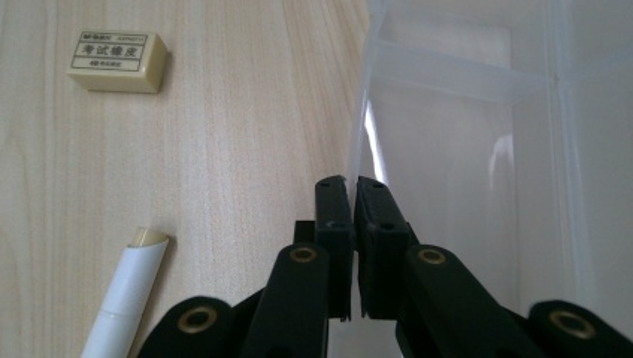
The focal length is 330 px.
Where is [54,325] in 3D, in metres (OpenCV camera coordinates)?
(-0.092, 0.052, 0.113)

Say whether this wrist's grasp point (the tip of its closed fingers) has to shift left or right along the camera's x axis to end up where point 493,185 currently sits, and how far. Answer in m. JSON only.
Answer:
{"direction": "right", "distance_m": 0.050}

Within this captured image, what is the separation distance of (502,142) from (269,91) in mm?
93

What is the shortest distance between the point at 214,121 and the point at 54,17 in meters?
0.095

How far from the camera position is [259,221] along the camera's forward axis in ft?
0.408

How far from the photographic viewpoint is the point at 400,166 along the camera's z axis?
109mm

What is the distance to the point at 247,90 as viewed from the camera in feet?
0.460

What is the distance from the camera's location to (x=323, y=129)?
0.135m

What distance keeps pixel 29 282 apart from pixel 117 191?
4.3cm

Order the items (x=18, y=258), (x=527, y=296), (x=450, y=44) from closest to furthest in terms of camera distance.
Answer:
(x=527, y=296) → (x=18, y=258) → (x=450, y=44)

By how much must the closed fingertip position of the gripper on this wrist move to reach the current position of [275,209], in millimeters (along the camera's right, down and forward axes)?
(-25, 5, 13)

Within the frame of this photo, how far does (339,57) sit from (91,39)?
0.103 metres

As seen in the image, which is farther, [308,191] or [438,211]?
[308,191]

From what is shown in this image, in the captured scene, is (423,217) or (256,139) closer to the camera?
(423,217)

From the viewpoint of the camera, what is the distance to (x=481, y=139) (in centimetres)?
11.3

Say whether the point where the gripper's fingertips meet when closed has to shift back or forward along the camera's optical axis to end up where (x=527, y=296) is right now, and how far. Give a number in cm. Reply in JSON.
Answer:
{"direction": "back", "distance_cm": 1.7}

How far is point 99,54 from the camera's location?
0.426ft

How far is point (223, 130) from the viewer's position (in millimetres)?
135

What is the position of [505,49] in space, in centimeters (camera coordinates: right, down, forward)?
(8.5, -5.8, 14.5)

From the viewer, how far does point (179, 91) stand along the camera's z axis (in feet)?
0.459

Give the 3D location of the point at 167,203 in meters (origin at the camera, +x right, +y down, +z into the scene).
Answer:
(-0.058, 0.010, 0.126)

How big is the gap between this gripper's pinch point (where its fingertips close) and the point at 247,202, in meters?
0.038

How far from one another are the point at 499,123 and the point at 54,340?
0.174 meters

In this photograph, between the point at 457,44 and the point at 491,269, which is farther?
the point at 457,44

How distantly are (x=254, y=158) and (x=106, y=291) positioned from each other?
0.069 m

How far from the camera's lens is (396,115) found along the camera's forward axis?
0.117 metres

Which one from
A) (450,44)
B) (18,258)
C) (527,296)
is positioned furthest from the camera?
(450,44)
